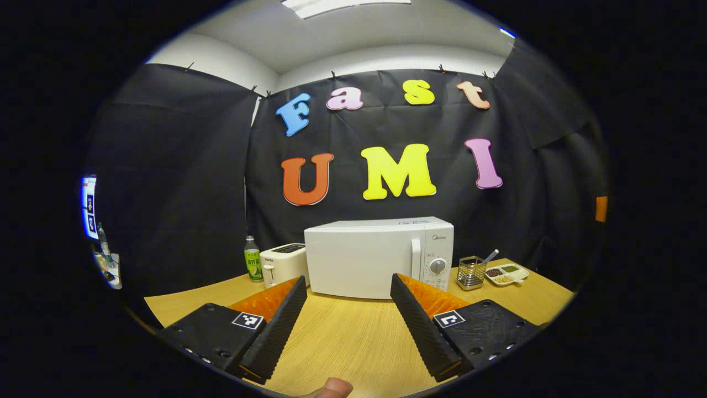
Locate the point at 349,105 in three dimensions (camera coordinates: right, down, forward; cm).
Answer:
(-0.7, -63.0, 88.1)

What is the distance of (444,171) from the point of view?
0.72 m

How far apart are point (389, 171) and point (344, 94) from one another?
0.63 meters

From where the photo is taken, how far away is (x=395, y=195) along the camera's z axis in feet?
2.55

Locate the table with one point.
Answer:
(342, 342)

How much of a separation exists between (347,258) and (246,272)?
785 mm

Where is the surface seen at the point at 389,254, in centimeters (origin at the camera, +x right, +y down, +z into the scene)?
(9.4, 14.7, 40.6)

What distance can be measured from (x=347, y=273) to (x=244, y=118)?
1.20 meters

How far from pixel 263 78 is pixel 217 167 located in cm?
149.3

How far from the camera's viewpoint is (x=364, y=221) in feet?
2.13

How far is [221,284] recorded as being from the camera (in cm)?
44.5

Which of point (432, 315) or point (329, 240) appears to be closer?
point (432, 315)

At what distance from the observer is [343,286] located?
440mm

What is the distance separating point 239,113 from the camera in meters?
0.86

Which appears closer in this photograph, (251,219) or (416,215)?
(416,215)

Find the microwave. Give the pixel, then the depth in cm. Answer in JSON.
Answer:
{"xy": [378, 257], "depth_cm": 41.3}

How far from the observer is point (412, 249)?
379mm

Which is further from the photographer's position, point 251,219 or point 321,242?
point 251,219

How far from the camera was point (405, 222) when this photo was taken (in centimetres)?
52.3
